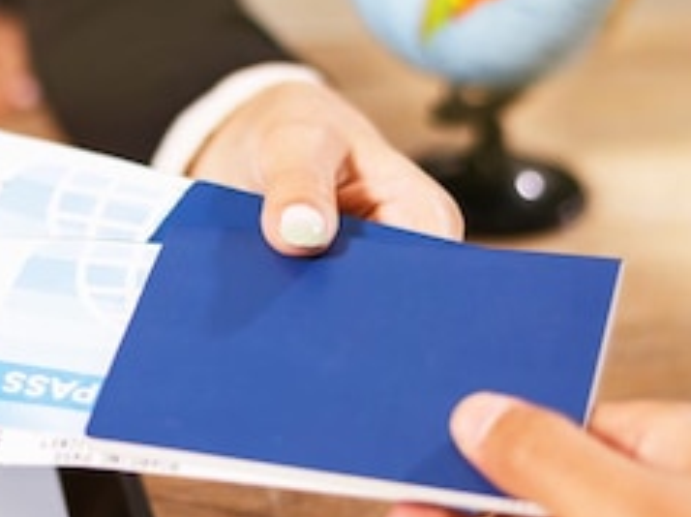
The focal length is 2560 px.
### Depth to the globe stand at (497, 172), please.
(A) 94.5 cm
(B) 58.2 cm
(A) 94.5 cm

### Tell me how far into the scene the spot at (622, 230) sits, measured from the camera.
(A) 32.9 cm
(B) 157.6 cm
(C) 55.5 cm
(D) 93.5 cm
(D) 93.5 cm

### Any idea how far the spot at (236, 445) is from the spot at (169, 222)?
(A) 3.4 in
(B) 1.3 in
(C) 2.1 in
(A) 3.4 in

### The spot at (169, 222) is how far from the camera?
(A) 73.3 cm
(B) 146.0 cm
(A) 73.3 cm

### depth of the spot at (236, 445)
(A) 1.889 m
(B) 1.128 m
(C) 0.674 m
(C) 0.674 m

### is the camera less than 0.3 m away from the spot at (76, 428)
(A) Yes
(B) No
(B) No

